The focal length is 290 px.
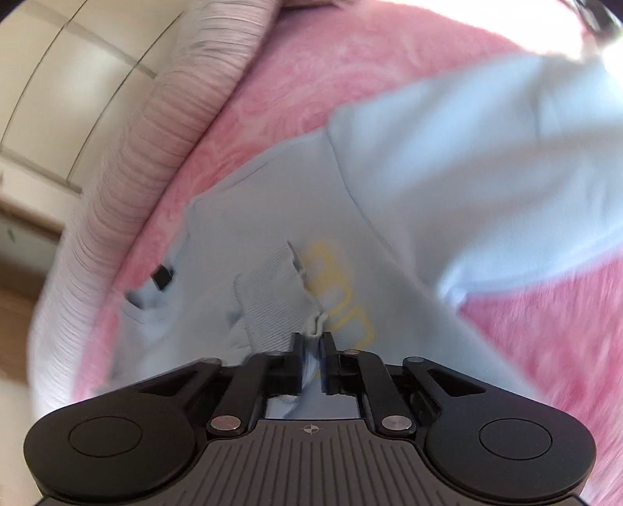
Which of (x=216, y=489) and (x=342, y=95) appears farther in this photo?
(x=342, y=95)

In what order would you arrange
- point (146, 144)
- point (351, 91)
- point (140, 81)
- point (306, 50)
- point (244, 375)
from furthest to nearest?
point (140, 81) > point (146, 144) > point (306, 50) > point (351, 91) > point (244, 375)

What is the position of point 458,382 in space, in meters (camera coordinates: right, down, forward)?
(0.046, 0.034, 0.074)

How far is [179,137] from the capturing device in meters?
0.374

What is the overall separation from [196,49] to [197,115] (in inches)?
4.22

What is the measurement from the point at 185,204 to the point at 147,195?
12.9 centimetres

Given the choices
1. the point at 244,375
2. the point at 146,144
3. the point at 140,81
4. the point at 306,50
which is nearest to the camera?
the point at 244,375

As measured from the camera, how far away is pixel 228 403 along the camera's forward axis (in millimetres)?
67

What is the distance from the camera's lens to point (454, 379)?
7.6 centimetres

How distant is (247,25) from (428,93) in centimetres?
34.0

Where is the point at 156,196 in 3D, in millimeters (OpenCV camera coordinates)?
(-234, -114, 407)

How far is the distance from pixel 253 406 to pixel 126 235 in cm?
45.8

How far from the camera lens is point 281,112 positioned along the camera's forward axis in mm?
264

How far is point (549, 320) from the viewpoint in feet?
0.321

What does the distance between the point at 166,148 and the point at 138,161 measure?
0.047m

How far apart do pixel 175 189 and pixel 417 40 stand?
0.353m

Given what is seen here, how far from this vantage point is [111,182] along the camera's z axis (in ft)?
1.224

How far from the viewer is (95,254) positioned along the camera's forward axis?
40.8cm

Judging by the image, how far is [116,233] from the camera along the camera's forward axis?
404mm

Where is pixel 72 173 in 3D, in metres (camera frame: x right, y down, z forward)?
(-1.439, -0.591, 1.293)

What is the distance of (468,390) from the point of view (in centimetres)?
7.0

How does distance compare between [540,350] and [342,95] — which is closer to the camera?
[540,350]

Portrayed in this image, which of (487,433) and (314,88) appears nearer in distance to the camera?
(487,433)
